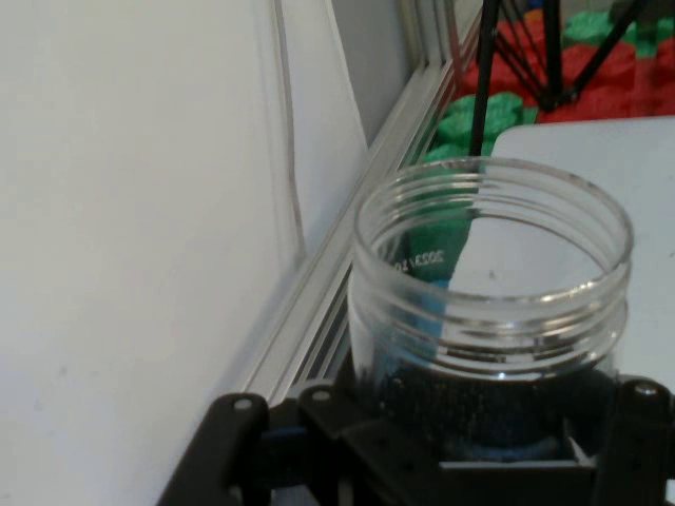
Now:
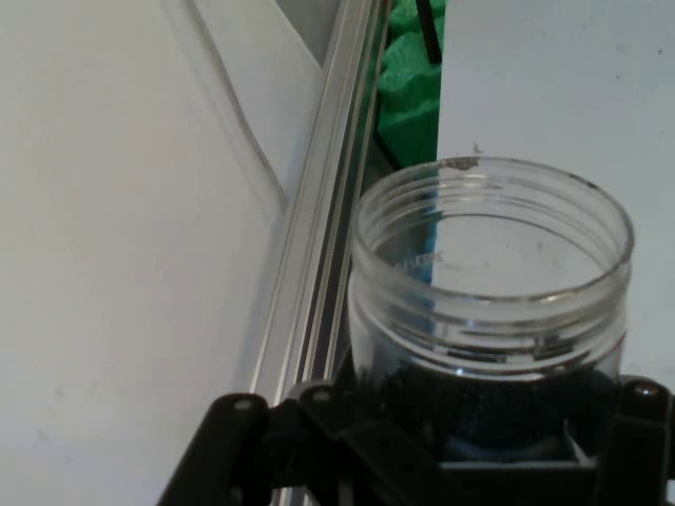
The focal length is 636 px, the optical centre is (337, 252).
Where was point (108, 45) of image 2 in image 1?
[208, 74]
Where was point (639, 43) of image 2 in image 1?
[656, 240]
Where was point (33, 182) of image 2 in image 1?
[109, 175]
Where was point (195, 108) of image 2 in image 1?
[257, 149]
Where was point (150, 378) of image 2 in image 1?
[139, 381]
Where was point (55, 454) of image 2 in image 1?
[41, 426]
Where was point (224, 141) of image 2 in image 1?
[269, 186]
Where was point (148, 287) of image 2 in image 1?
[166, 297]
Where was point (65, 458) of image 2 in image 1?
[48, 432]
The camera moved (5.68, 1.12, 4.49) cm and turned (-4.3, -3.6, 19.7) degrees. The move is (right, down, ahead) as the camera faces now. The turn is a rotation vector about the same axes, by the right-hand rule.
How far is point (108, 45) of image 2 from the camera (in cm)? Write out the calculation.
In image 1: (208, 74)
Lens distortion: small
Without the rotation = (208, 74) rotated by (4.3, 3.6, -19.7) degrees = (185, 73)
Shift in x = 185 − 108 = 77 px
Pixels from centre = 185 − 337 = -152 px
Depth = (focal length × move right − pixels from centre × move ahead) / shift = (636 × 5.68 − (-152) × 4.49) / 77 = (3612.48 − (-682.48)) / 77 = 4294.96 / 77 = 55.8 cm
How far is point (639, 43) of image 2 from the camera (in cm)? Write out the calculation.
In image 1: (656, 240)
Lens distortion: small
Without the rotation = (656, 240) rotated by (4.3, 3.6, -19.7) degrees = (678, 73)
Shift in x = 678 − 639 = 39 px
Pixels from centre = 678 − 337 = 341 px
Depth = (focal length × move right − pixels from centre × move ahead) / shift = (636 × 5.68 − 341 × 4.49) / 39 = (3612.48 − 1531.09) / 39 = 2081.39 / 39 = 53.4 cm
